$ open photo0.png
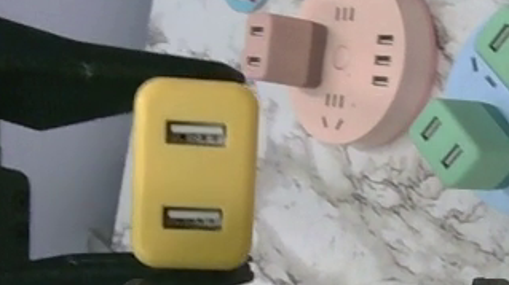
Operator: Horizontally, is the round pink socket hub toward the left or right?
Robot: right
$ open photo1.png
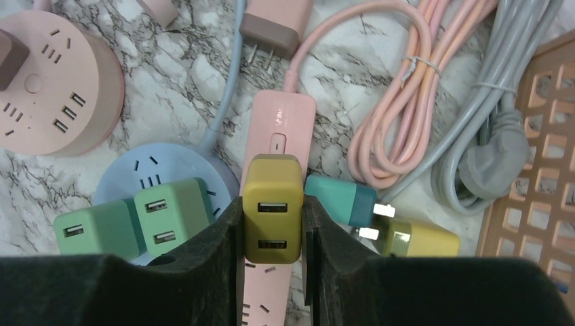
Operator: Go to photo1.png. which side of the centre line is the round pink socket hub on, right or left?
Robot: left
